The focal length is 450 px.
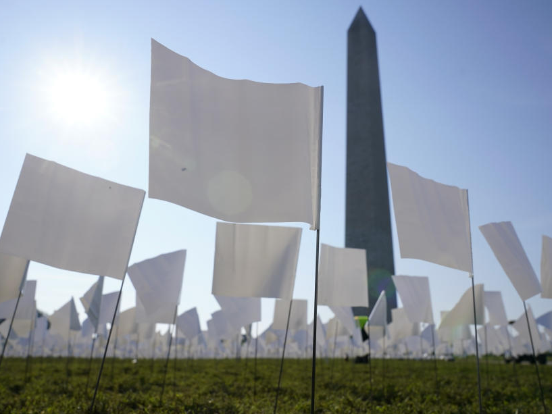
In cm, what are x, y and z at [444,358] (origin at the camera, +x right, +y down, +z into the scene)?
(1163, 1049, 3071)

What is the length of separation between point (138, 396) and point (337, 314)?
15.5ft

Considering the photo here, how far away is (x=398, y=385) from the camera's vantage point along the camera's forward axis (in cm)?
1060

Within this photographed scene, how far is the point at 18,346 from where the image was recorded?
32.1 m

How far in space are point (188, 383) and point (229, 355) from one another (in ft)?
134

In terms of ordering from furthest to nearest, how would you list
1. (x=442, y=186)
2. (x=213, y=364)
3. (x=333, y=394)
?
(x=213, y=364) → (x=333, y=394) → (x=442, y=186)

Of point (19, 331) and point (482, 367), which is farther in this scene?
point (482, 367)

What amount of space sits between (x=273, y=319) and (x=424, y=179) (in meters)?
8.73

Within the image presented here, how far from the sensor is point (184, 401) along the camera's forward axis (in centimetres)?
744

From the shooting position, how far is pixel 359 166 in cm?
2808

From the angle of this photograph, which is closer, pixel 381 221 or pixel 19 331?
pixel 19 331

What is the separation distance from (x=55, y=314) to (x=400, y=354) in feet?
98.0

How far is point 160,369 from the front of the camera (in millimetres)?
15218

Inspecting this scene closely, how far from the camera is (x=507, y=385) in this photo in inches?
480

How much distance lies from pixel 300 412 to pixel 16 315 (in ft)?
27.7

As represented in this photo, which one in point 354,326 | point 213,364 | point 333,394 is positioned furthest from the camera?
point 213,364

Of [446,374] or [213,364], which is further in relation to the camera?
[213,364]

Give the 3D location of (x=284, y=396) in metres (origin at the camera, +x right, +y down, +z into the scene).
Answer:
(0.17, 3.65, 8.65)

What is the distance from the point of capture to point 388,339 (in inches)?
911

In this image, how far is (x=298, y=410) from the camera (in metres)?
6.92

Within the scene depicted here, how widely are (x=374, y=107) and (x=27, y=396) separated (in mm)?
24997

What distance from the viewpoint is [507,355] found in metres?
40.2

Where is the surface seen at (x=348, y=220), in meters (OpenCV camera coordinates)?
(4.62, 0.86, 28.45)
